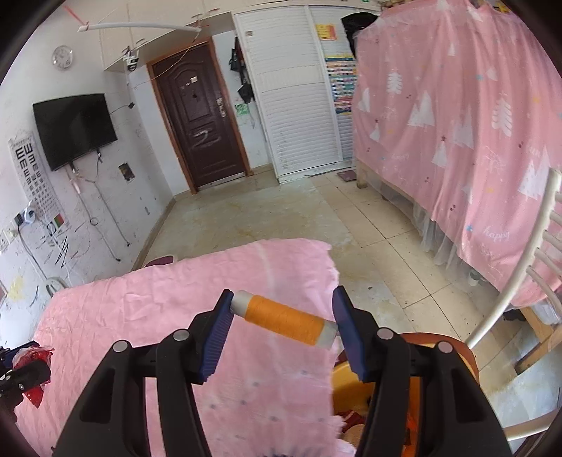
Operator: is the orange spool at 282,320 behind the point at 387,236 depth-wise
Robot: No.
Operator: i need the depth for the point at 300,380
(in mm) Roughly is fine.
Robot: The camera is separated from the point at 300,380 by 126 mm.
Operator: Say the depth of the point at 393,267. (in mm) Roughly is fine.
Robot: The distance between the lens and the point at 393,267 is 1095 mm.
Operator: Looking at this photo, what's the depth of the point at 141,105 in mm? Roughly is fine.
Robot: From the viewpoint of this photo, the point at 141,105 is 1916 mm away.
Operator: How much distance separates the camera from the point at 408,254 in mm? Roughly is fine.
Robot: From where the picture was taken, the point at 408,254 is about 1132 mm away.
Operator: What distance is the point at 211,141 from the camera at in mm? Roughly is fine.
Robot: The distance from the camera to the point at 211,141 comes out to 2497 mm.
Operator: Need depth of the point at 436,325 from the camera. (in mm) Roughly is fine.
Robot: In this image, the depth of the point at 436,325 is roughly 752 mm.
